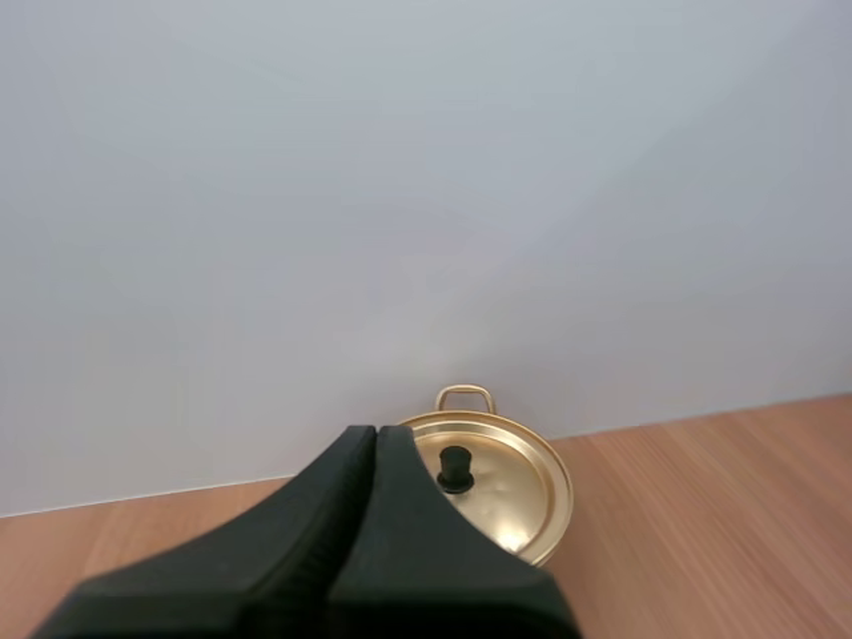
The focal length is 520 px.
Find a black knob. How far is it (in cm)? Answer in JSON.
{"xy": [454, 478], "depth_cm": 37.1}
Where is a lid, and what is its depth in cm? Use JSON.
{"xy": [503, 478], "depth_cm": 38.7}
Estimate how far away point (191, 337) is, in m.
0.42
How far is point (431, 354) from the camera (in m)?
0.47
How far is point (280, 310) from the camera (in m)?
0.42
